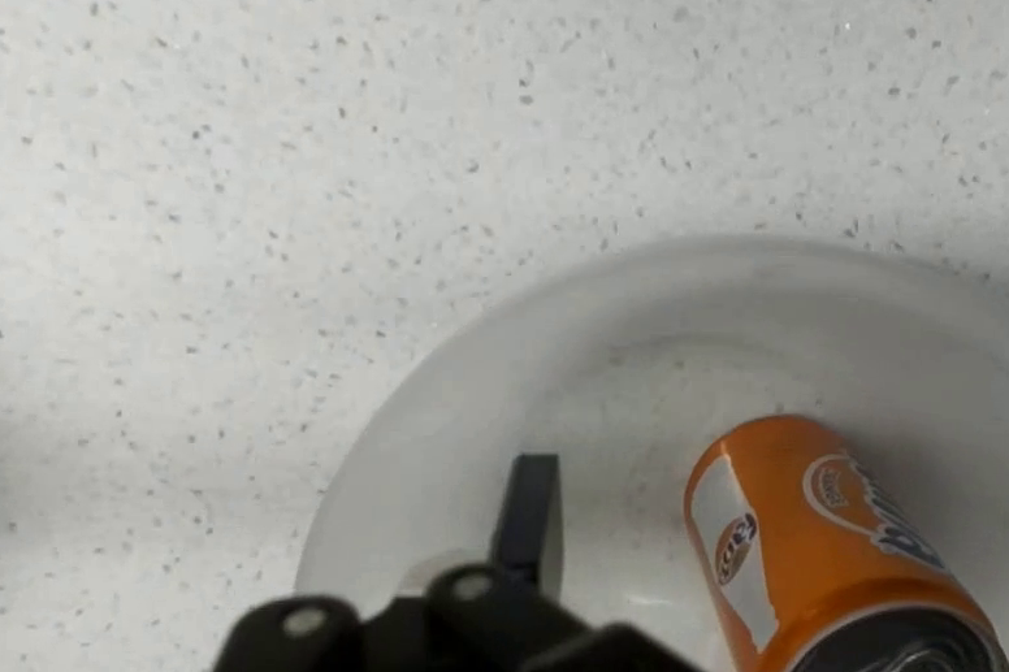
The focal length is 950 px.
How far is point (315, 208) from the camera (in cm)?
26.0
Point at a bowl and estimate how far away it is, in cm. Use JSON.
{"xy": [761, 281], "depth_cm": 27.7}
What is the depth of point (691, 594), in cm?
31.2
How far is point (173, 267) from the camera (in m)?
0.26
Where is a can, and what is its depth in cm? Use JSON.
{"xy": [812, 533], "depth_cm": 22.8}
